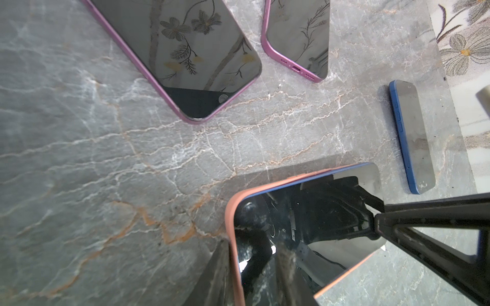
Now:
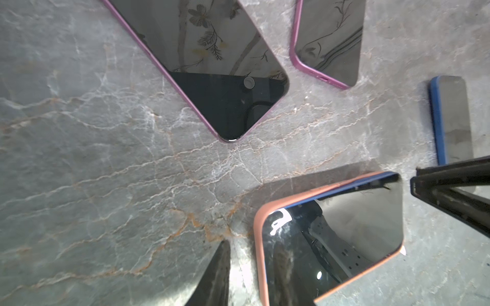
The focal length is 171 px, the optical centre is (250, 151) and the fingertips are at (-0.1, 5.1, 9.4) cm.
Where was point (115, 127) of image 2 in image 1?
[34, 91]
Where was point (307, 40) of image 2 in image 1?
[278, 35]
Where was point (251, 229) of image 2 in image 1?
[222, 225]
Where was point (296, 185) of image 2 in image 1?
[273, 175]
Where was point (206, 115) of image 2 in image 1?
[165, 87]
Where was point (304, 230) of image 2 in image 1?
[283, 221]
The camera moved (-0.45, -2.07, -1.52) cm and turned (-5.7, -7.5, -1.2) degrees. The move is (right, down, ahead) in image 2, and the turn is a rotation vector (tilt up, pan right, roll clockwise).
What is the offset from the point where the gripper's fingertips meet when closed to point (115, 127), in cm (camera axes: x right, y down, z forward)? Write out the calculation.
In image 1: (34, 91)
Lens distortion: small
Without the rotation = (34, 91) rotated by (5.7, 7.5, 1.2) degrees = (79, 77)
Disparity in y = 77 - 127 = -50 px
Pixels from centre = 77 - 151 = -74 px
Depth = (focal length · move down - pixels from centre · move ahead) / disparity = (171 · (-2.07) - (-74) · (-1.52)) / (-50) = (-353.97 - 112.48) / (-50) = -466.45 / (-50) = 9.3 cm
Right of the camera = (x - centre x) · depth / focal length = (115 - 250) · 9.3 / 171 = -7.3 cm
Down from the camera = (y - centre y) · depth / focal length = (127 - 151) · 9.3 / 171 = -1.3 cm
From the fingertips = (right, down, depth) - fingertips = (-7.3, -1.3, 9.3) - (-0.1, 5.1, 9.4) = (-7.2, -6.4, -0.1) cm
Is that point where the fingertips would close? no
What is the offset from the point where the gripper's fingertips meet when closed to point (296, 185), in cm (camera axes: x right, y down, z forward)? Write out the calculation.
In image 1: (273, 175)
Lens distortion: small
Without the rotation = (273, 175) rotated by (5.7, 7.5, 1.2) degrees = (296, 159)
Disparity in y = 159 - 185 = -26 px
Pixels from centre = 159 - 151 = 8 px
Depth = (focal length · move down - pixels from centre · move ahead) / disparity = (171 · (-2.07) - 8 · (-1.52)) / (-26) = (-353.97 - (-12.16)) / (-26) = -341.81 / (-26) = 13.1 cm
Right of the camera = (x - centre x) · depth / focal length = (296 - 250) · 13.1 / 171 = 3.5 cm
Down from the camera = (y - centre y) · depth / focal length = (185 - 151) · 13.1 / 171 = 2.6 cm
From the fingertips = (right, down, depth) - fingertips = (3.5, 2.6, 13.1) - (-0.1, 5.1, 9.4) = (3.6, -2.5, 3.7) cm
Is that point where the fingertips would close? no
